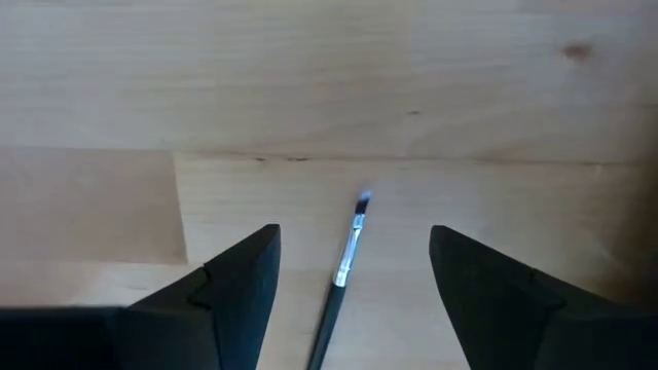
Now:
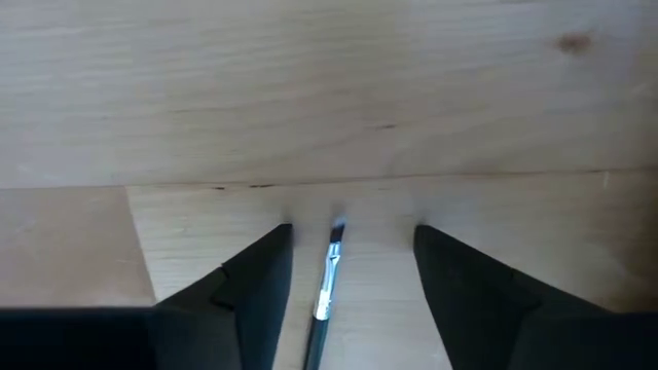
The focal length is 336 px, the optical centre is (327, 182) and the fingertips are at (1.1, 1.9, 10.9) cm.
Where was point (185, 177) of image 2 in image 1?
[226, 147]
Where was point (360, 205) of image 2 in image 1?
[383, 181]
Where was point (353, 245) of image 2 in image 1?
[374, 217]
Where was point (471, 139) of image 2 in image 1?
[483, 129]
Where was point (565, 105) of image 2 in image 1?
[568, 104]
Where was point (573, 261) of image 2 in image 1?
[564, 245]
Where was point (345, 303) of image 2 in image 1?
[364, 269]
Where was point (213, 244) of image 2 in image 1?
[249, 211]
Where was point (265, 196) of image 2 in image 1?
[300, 169]
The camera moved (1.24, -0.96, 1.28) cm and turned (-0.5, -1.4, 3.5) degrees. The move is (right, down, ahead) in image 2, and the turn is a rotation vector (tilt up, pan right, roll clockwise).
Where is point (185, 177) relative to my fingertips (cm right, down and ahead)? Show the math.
Same point in image 1: (226, 147)
Lens distortion: small
With the camera's turn undone = (226, 147) rotated by (0.5, 1.4, -3.5) degrees = (233, 150)
Shift in x = 233 - 185 = 48 px
Pixels from centre = 233 - 327 = -94 px
Depth = (focal length * move right - pixels from centre * move ahead) / shift = (336 * 1.24 - (-94) * 1.28) / 48 = (416.64 - (-120.32)) / 48 = 536.96 / 48 = 11.2 cm
Right of the camera = (x - centre x) * depth / focal length = (185 - 327) * 11.2 / 336 = -4.7 cm
Down from the camera = (y - centre y) * depth / focal length = (177 - 182) * 11.2 / 336 = -0.2 cm
Offset = (right, down, depth) - fingertips = (-4.7, -0.2, 11.2) - (1.1, 1.9, 10.9) = (-5.8, -2.1, 0.3) cm
Between the fingers? no
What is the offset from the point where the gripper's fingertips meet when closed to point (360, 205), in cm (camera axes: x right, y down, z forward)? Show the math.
Same point in image 1: (383, 181)
Lens distortion: small
With the camera's turn undone = (383, 181) rotated by (0.5, 1.4, -3.5) degrees = (391, 174)
Shift in x = 391 - 360 = 31 px
Pixels from centre = 391 - 327 = 64 px
Depth = (focal length * move right - pixels from centre * move ahead) / shift = (336 * 1.24 - 64 * 1.28) / 31 = (416.64 - 81.92) / 31 = 334.72 / 31 = 10.8 cm
Right of the camera = (x - centre x) * depth / focal length = (360 - 327) * 10.8 / 336 = 1.1 cm
Down from the camera = (y - centre y) * depth / focal length = (205 - 182) * 10.8 / 336 = 0.7 cm
Offset = (right, down, depth) - fingertips = (1.1, 0.7, 10.8) - (1.1, 1.9, 10.9) = (0.0, -1.2, -0.1) cm
Between the fingers? maybe
